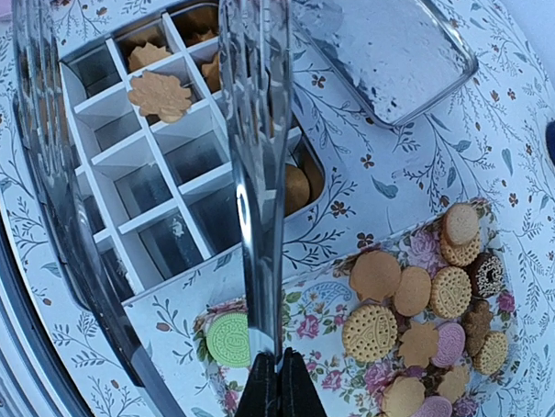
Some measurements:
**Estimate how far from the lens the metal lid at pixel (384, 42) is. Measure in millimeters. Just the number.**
276

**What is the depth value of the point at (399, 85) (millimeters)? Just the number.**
271

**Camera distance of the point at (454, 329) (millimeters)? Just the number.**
242

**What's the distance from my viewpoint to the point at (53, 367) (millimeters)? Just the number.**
201

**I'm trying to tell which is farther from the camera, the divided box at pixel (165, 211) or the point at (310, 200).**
point at (310, 200)

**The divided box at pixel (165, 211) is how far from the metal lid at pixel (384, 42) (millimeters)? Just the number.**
264

